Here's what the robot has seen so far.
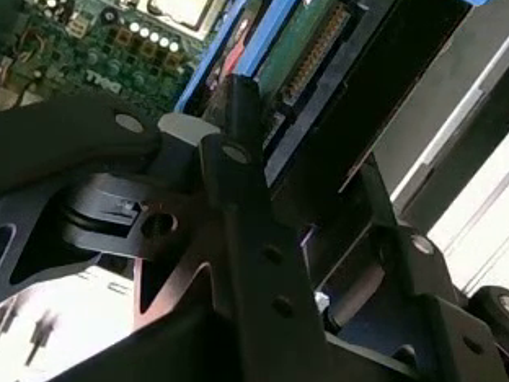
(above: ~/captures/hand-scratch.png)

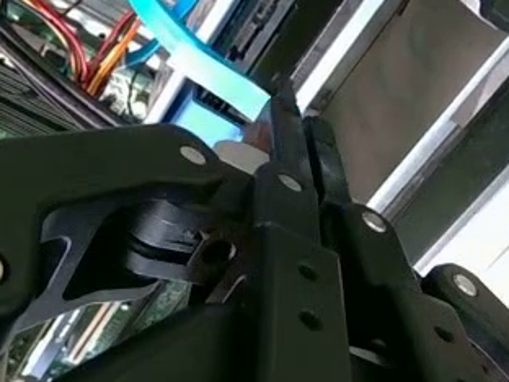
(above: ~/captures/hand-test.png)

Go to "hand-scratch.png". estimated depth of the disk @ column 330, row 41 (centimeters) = 14.0
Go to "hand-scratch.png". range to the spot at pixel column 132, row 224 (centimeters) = 11.3
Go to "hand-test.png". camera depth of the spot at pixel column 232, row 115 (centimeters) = 21.9
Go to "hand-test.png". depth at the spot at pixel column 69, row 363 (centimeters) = 45.4
